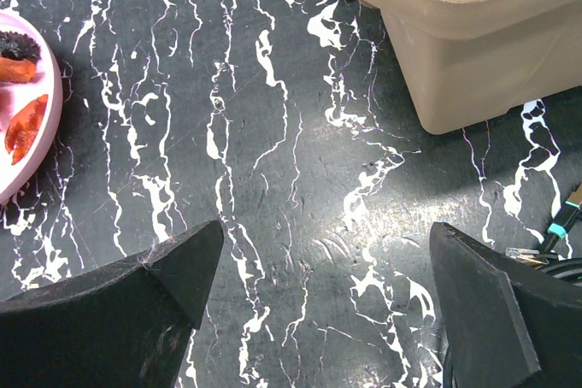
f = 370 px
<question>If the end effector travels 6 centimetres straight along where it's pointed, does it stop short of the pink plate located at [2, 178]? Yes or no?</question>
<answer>Yes.</answer>
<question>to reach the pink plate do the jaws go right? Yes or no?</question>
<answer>No.</answer>
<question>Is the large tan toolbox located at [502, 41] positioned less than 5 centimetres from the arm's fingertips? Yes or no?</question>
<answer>No.</answer>
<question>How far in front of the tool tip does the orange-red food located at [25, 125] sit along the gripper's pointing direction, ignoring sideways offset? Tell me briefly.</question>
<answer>15.7 centimetres ahead.</answer>
